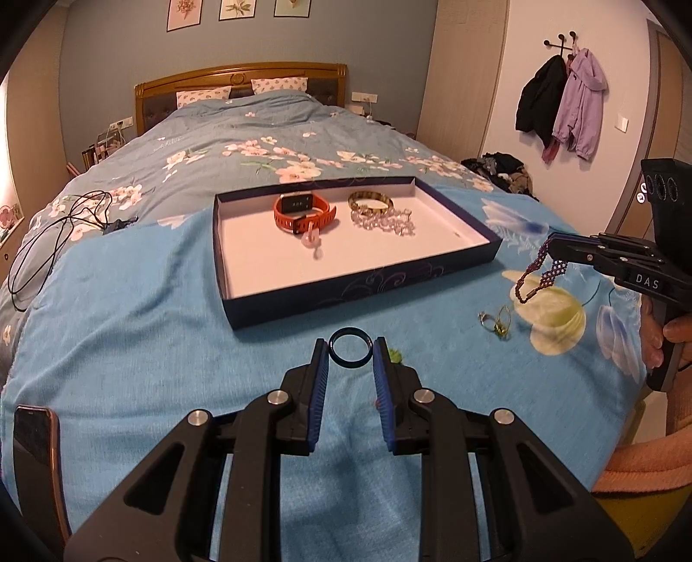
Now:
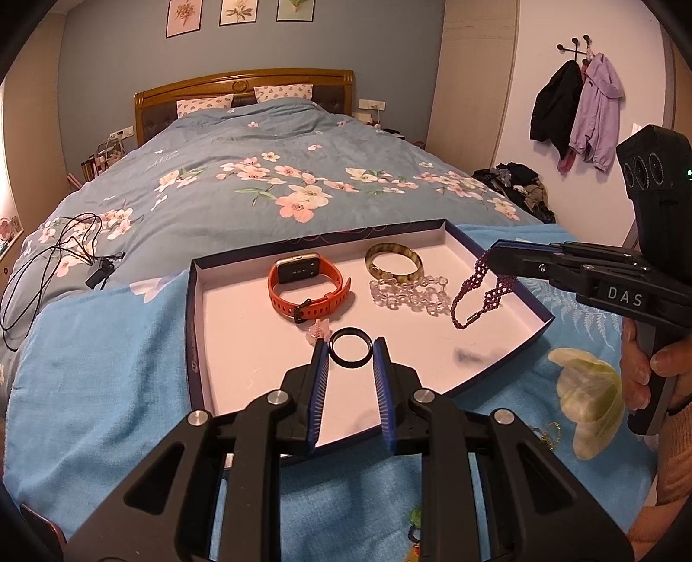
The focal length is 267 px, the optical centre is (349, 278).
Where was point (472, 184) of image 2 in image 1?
[454, 167]
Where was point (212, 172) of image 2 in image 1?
[218, 150]
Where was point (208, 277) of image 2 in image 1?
[226, 210]
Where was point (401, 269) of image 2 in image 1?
[375, 206]
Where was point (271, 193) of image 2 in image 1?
[272, 166]
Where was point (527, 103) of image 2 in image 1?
[514, 95]
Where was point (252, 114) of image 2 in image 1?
[250, 105]
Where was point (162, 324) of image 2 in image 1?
[189, 237]
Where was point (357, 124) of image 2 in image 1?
[349, 115]
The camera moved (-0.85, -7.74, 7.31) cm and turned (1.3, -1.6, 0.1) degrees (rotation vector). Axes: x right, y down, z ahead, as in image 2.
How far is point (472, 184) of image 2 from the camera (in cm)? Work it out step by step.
Same point in image 1: (454, 167)
Lens distortion: too large to triangulate
Estimated depth ≈ 85.5 cm
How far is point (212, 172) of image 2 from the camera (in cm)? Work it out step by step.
Same point in image 1: (218, 150)
Lens distortion: too large to triangulate
Estimated depth ≈ 56.1 cm
